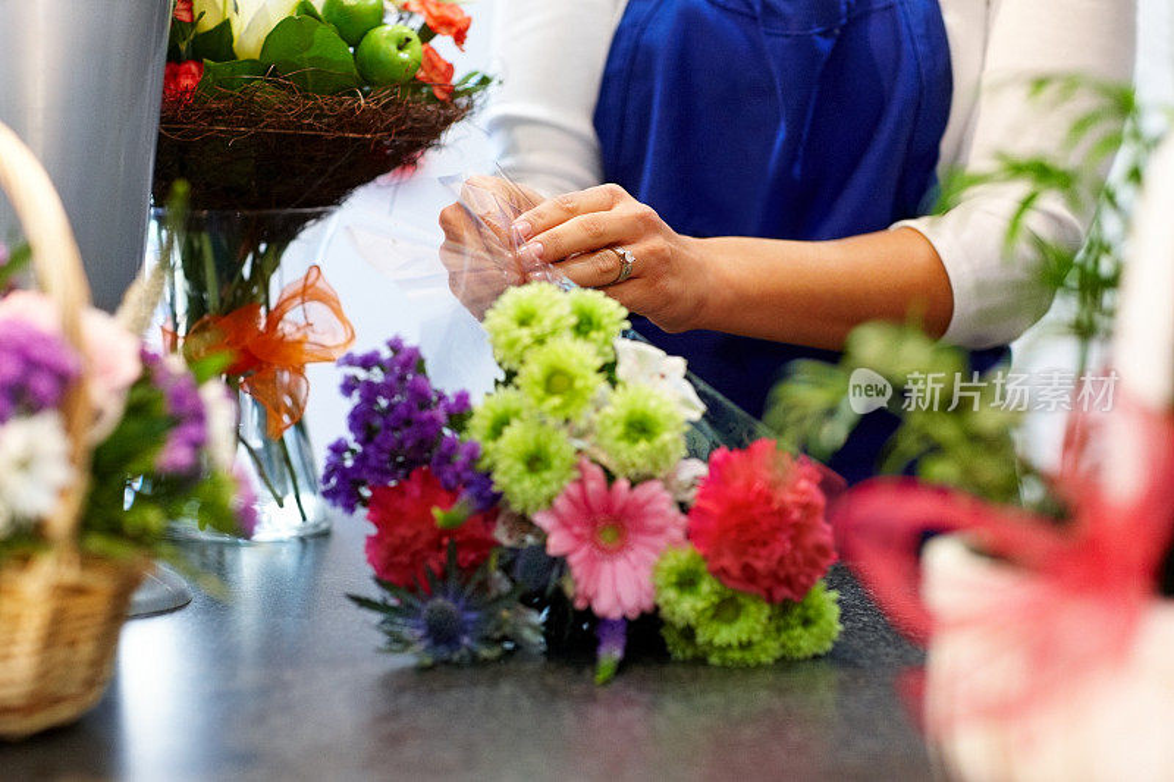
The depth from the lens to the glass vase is 1.31 m.
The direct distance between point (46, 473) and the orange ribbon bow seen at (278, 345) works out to 0.48 m.
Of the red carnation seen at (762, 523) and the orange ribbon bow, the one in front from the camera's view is the red carnation.
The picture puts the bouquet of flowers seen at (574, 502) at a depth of 0.99 m.
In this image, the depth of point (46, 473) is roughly 0.84 m.
